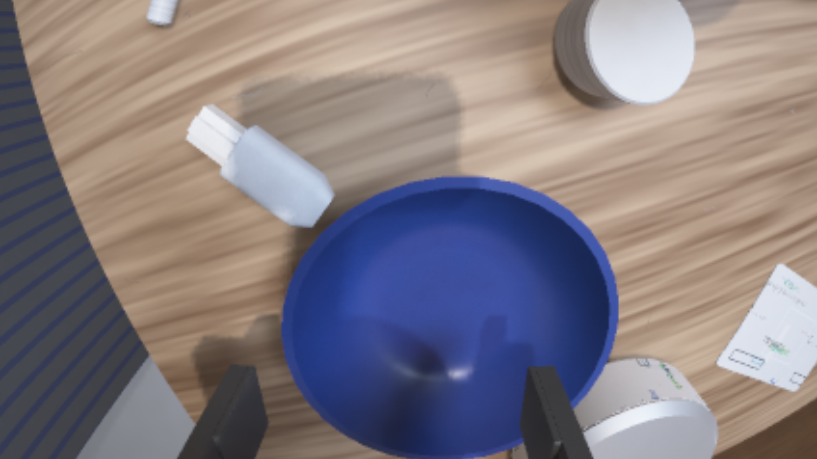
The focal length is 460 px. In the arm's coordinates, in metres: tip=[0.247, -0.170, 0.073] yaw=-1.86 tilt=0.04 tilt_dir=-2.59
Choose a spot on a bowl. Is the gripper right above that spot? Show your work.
Bowl: pixel (446, 315)
Where the gripper would land: (393, 313)
Error right in the image ≈ 0.018 m
Error up in the image ≈ -0.001 m
Image right, in the arm's axes = (cos(yaw), sin(yaw)) = (cos(-1.86), sin(-1.86)) = (-0.285, -0.958)
Image up, in the arm's axes = (-sin(yaw), cos(yaw)) = (0.958, -0.285)
Move = error right × image right + error up × image up = 0.018 × (-0.285, -0.958) + (-0.001) × (0.958, -0.285) = (-0.006, -0.017) m
Goal = tip + move = (0.247, -0.170) + (-0.006, -0.017) = (0.241, -0.187) m
Distance to move = √((-0.006)² + (-0.017)²) = 0.018 m
Lined up (within 0.02 m)? 0.018 < 0.02, so yes
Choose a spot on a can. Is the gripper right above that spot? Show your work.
Can: pixel (636, 440)
Where the gripper would land: (393, 313)
Error right in the image ≈ 0.084 m
Error up in the image ≈ -0.040 m
Image right, in the arm's axes = (cos(yaw), sin(yaw)) = (cos(-1.86), sin(-1.86)) = (-0.285, -0.958)
Image up, in the arm's axes = (-sin(yaw), cos(yaw)) = (0.958, -0.285)
Move = error right × image right + error up × image up = 0.084 × (-0.285, -0.958) + (-0.040) × (0.958, -0.285) = (-0.062, -0.069) m
Goal = tip + move = (0.247, -0.170) + (-0.062, -0.069) = (0.185, -0.239) m
Distance to move = √((-0.062)² + (-0.069)²) = 0.093 m
Lined up (within 0.02 m)? 0.093 ≥ 0.02, so no
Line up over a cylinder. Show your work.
Cylinder: pixel (627, 41)
Where the gripper would land: (393, 313)
Error right in the image ≈ 0.061 m
Error up in the image ≈ 0.087 m
Image right, in the arm's axes = (cos(yaw), sin(yaw)) = (cos(-1.86), sin(-1.86)) = (-0.285, -0.958)
Image up, in the arm's axes = (-sin(yaw), cos(yaw)) = (0.958, -0.285)
Move = error right × image right + error up × image up = 0.061 × (-0.285, -0.958) + 0.087 × (0.958, -0.285) = (0.066, -0.083) m
Goal = tip + move = (0.247, -0.170) + (0.066, -0.083) = (0.313, -0.253) m
Distance to move = √(0.066² + (-0.083)²) = 0.106 m
Lined up to begin with (within 0.02 m)? 0.106 ≥ 0.02, so no
